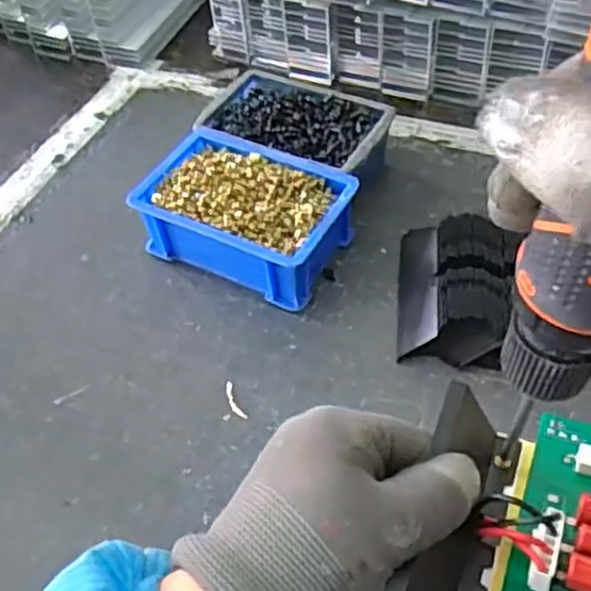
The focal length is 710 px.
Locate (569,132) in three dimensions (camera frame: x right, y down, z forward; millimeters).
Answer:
(60, -36, 155)

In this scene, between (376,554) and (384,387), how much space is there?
21.0 cm

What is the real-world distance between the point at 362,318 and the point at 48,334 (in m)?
0.23

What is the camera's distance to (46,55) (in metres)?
0.81

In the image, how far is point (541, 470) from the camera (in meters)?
0.33

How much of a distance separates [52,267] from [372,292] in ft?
0.82

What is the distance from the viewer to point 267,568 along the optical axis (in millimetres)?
259

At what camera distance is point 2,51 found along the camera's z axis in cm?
81.6

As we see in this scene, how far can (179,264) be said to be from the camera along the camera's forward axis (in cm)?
56.1

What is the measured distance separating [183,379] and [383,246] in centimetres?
19.1

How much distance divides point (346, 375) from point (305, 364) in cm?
2.9

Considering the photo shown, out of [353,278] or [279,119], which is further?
[279,119]

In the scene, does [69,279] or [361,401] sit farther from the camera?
[69,279]

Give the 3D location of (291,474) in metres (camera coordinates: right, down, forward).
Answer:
(-0.002, 0.070, 0.283)

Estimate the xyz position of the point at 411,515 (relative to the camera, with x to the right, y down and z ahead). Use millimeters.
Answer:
(44, 84, 276)

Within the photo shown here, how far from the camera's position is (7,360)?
0.50 m

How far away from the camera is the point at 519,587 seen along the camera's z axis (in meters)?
0.29

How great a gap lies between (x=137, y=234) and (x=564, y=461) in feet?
1.24

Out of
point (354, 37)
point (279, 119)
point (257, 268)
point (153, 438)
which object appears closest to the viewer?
point (153, 438)

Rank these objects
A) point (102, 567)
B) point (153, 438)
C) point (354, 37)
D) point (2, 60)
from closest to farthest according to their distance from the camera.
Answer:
point (102, 567) < point (153, 438) < point (354, 37) < point (2, 60)

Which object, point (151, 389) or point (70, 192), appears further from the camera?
point (70, 192)

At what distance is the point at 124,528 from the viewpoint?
1.378ft

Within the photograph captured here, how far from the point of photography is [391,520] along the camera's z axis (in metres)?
0.27
